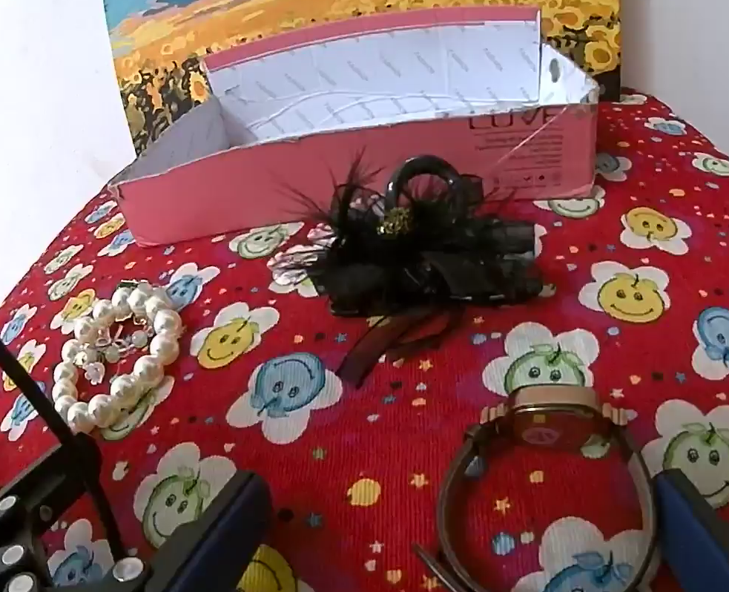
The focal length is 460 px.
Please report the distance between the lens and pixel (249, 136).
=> 38.6 centimetres
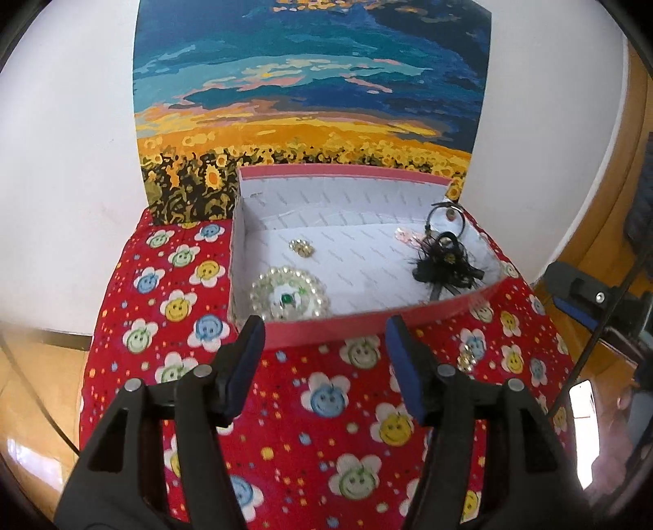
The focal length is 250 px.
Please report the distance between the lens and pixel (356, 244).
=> 30.3 centimetres
